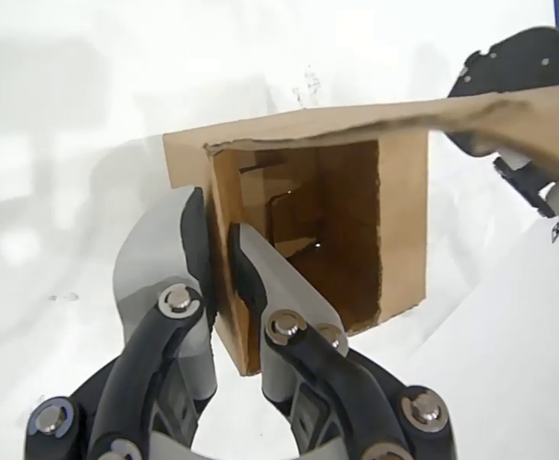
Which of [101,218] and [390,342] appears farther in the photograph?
[390,342]

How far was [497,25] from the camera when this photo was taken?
1.198 ft

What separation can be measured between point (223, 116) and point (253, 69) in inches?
1.36

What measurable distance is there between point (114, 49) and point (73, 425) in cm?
16.3

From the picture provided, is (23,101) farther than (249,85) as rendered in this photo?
No

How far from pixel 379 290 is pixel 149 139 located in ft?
0.432

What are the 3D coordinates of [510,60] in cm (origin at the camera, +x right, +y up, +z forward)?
(9.6, 7.1, 15.5)

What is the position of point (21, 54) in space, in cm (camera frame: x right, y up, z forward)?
(-10.9, 7.5, 14.3)

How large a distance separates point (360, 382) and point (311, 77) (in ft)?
0.691

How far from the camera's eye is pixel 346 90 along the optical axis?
0.855 feet

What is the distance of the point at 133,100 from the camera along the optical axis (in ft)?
0.574

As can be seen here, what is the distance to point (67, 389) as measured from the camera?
179 millimetres

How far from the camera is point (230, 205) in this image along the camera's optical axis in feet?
0.400

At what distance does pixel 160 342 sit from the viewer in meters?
0.079

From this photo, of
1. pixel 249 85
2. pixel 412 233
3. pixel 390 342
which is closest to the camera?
pixel 412 233

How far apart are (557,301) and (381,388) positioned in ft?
12.421

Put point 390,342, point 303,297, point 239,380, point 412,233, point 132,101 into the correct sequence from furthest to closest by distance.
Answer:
1. point 390,342
2. point 239,380
3. point 132,101
4. point 412,233
5. point 303,297

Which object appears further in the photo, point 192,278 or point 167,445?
point 192,278

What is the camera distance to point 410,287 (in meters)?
0.155

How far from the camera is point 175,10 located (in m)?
0.179

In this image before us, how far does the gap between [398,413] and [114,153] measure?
0.532 ft

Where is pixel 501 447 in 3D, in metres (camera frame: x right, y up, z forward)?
(1.783, -1.742, 2.978)

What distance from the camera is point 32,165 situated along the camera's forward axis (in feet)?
0.501
